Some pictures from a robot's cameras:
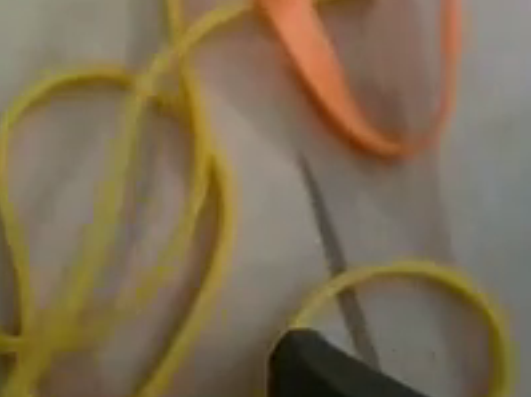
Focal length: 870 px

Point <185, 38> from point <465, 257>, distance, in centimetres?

4.8 centimetres

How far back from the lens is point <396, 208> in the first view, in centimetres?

12.6 centimetres

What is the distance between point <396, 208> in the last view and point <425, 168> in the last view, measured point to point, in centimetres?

0.7 centimetres

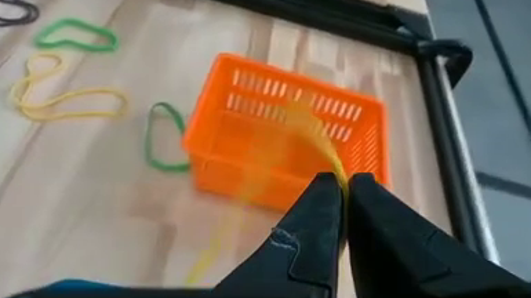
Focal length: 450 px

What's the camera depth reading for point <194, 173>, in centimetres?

33.8 centimetres

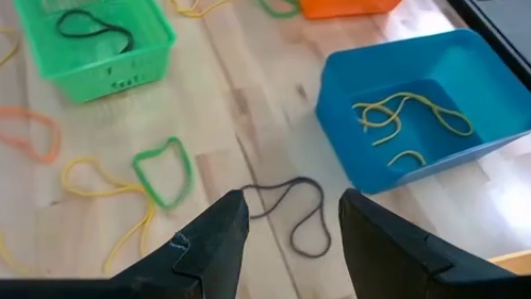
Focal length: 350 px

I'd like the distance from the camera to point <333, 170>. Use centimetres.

32.9 centimetres

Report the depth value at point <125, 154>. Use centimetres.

30.6 centimetres

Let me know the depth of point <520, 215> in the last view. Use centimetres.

33.4 centimetres

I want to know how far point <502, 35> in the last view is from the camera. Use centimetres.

44.4 centimetres

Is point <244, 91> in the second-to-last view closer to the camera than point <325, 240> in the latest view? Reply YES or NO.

NO

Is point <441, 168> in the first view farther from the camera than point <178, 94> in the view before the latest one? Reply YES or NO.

NO

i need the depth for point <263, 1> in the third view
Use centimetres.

43.3 centimetres

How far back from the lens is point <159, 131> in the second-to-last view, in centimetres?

38.5 centimetres

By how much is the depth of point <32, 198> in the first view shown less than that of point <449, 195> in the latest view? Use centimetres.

22.3 centimetres

